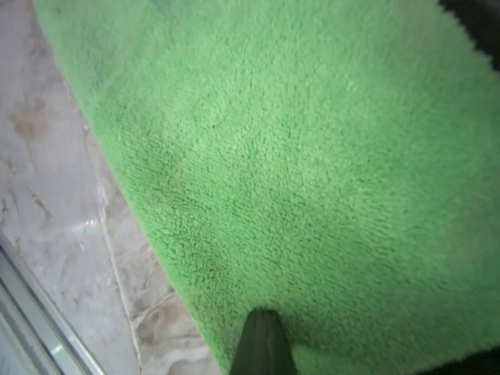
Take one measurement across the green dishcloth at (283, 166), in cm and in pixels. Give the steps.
True size ≈ 14.8 cm
Endpoints: (146, 234), (489, 64)
Apparent size = √((489 - 146)² + (234 - 64)²) = 383 px
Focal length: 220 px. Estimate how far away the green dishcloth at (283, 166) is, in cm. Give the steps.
Depth = focal length × true size / apparent size = 220 × 14.8 / 383 = 8.5 cm
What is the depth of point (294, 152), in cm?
8.4
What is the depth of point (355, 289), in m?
0.083
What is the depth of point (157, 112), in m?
0.107
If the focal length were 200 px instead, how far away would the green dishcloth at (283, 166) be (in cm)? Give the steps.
Depth = focal length × true size / apparent size = 200 × 14.8 / 383 = 7.7 cm
